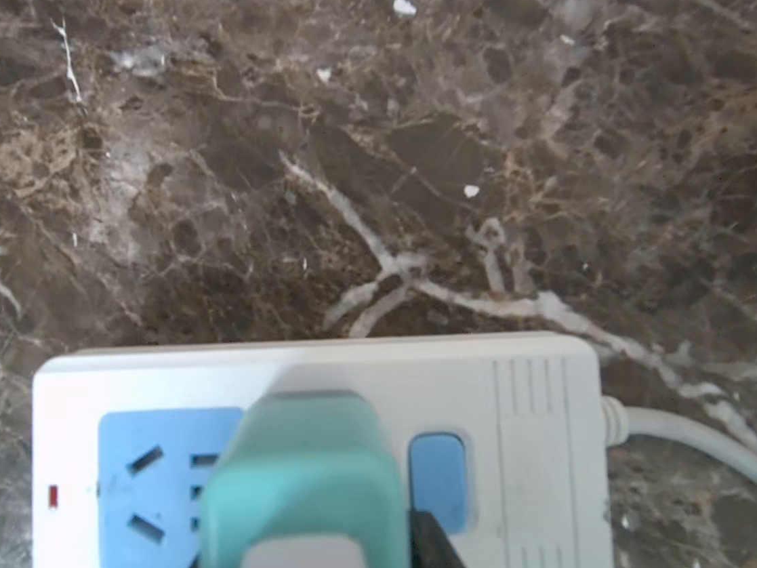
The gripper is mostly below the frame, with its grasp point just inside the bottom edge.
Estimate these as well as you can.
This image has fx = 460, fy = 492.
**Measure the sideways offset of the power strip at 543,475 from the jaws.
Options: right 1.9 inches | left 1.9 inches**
right 1.9 inches

